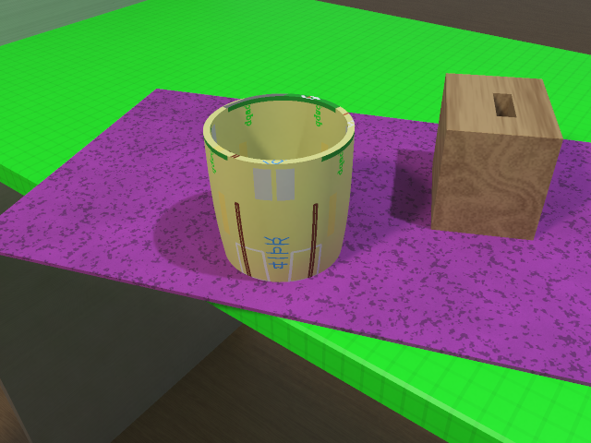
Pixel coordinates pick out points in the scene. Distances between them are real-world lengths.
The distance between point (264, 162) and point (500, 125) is 16 centimetres.
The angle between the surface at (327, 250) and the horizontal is 84°.
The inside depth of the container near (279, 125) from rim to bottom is 9 centimetres.
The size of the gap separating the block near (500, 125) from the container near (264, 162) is 6 centimetres.
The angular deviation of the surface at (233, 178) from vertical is 0°.
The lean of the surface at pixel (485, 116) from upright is 90°.
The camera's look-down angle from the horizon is 37°.
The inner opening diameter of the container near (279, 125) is 8 centimetres.
